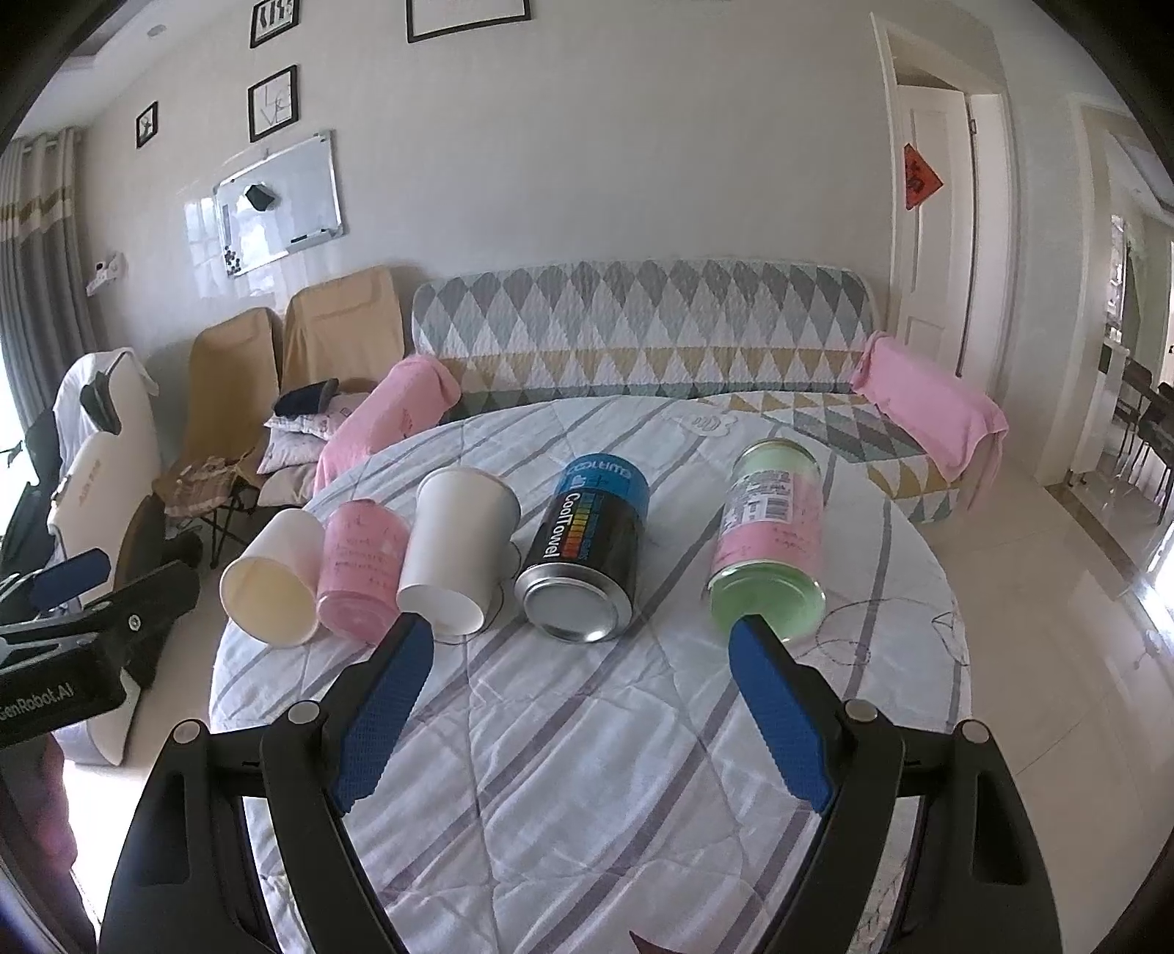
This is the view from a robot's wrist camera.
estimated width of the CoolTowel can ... 5.7 centimetres
